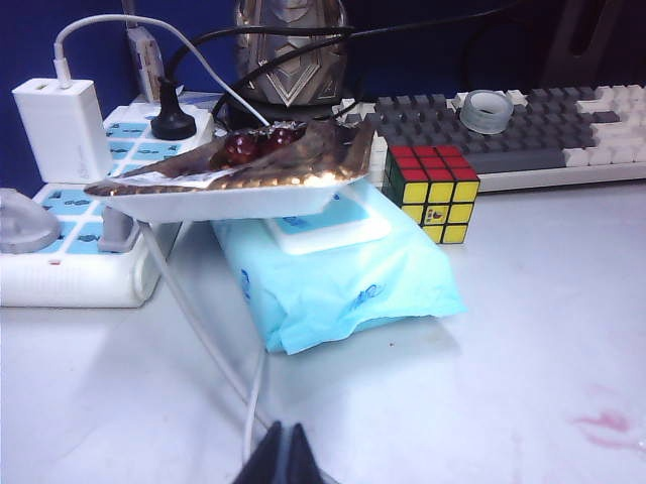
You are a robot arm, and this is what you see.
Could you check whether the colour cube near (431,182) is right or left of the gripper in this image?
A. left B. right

B.

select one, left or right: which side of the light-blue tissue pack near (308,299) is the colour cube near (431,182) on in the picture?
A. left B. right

B.

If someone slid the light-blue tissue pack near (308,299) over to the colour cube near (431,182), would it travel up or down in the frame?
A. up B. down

A.

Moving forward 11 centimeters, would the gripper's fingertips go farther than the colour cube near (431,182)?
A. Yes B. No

B.

